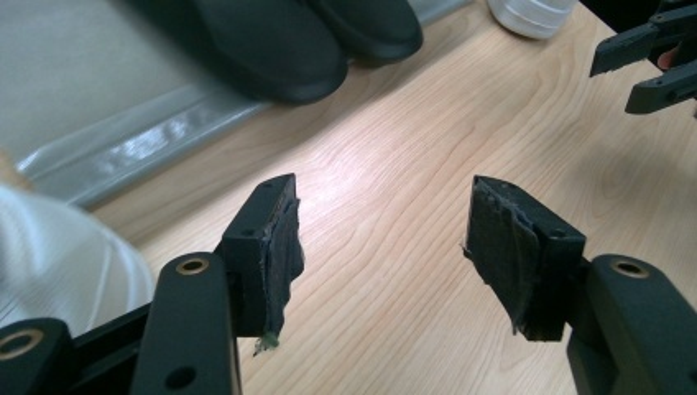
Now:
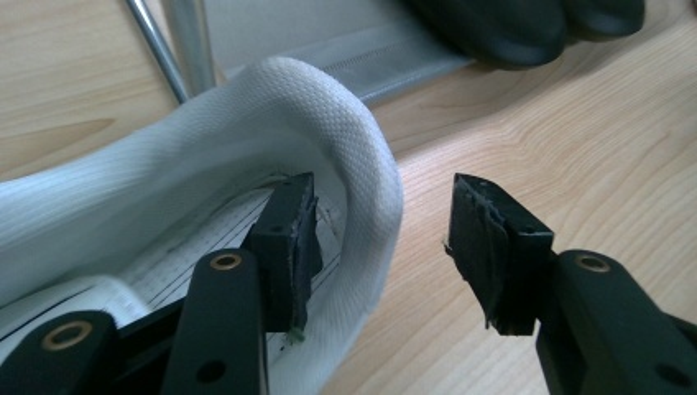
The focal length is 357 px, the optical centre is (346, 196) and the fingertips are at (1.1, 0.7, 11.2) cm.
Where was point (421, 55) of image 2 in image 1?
[220, 107]
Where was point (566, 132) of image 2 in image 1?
[374, 146]
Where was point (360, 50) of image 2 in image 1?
[158, 114]
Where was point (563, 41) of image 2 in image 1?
[344, 72]
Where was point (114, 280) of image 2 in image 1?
out of view
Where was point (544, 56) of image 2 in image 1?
[330, 87]
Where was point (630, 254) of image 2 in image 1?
[441, 241]
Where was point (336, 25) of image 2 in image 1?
[134, 95]
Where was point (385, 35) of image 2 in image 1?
[184, 95]
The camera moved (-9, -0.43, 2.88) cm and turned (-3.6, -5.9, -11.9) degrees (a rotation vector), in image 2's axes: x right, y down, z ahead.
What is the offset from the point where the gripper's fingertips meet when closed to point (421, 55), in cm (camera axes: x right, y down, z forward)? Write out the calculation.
In image 1: (220, 107)
Lens distortion: small
Without the rotation = (220, 107) rotated by (3.6, 5.9, 11.9) degrees = (281, 65)
Disparity in x = 281 - 421 = -140 px
Pixels from centre = 281 - 346 = -65 px
Depth = (focal length * move right - pixels from centre * move ahead) / disparity = (357 * (-9) - (-65) * 2.88) / (-140) = (-3213 - (-187.2)) / (-140) = -3025.8 / (-140) = 21.6 cm
Right of the camera = (x - centre x) * depth / focal length = (421 - 346) * 21.6 / 357 = 4.5 cm
Down from the camera = (y - centre y) * depth / focal length = (55 - 196) * 21.6 / 357 = -8.5 cm
From the fingertips = (right, down, depth) - fingertips = (4.5, -8.5, 21.6) - (1.1, 0.7, 11.2) = (3.4, -9.2, 10.4) cm
Would closing now pinch that exact spot? no
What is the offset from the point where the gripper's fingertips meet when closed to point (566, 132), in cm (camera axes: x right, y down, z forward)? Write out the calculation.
In image 1: (374, 146)
Lens distortion: small
Without the rotation = (374, 146) rotated by (3.6, 5.9, 11.9) degrees = (424, 133)
Disparity in x = 424 - 566 = -142 px
Pixels from centre = 424 - 346 = 78 px
Depth = (focal length * move right - pixels from centre * move ahead) / disparity = (357 * (-9) - 78 * 2.88) / (-142) = (-3213 - 224.64) / (-142) = -3437.64 / (-142) = 24.2 cm
Right of the camera = (x - centre x) * depth / focal length = (566 - 346) * 24.2 / 357 = 14.9 cm
Down from the camera = (y - centre y) * depth / focal length = (132 - 196) * 24.2 / 357 = -4.3 cm
From the fingertips = (right, down, depth) - fingertips = (14.9, -4.3, 24.2) - (1.1, 0.7, 11.2) = (13.8, -5.0, 13.0) cm
Would closing now pinch that exact spot? no
